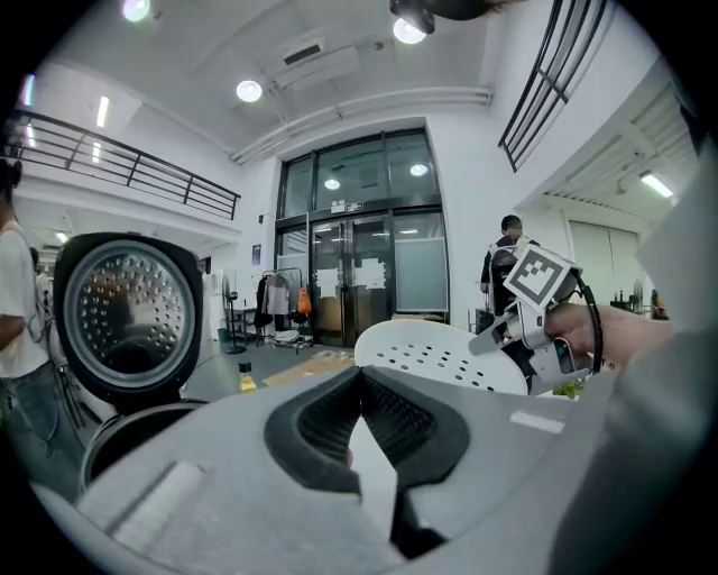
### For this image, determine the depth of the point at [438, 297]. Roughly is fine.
108 inches

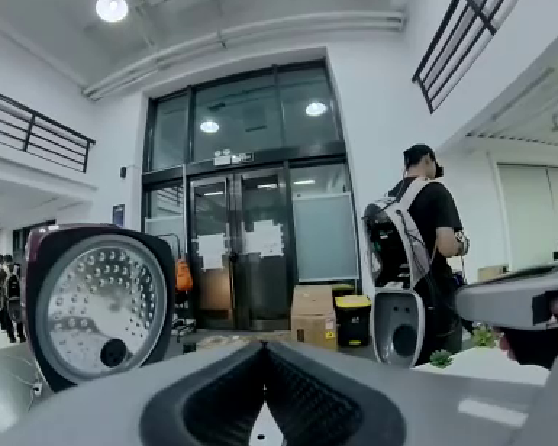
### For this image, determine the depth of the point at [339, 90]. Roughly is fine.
124 inches

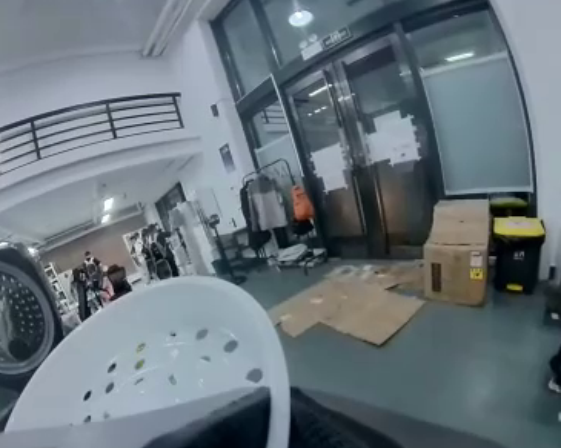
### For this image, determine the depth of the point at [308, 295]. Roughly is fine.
95 inches

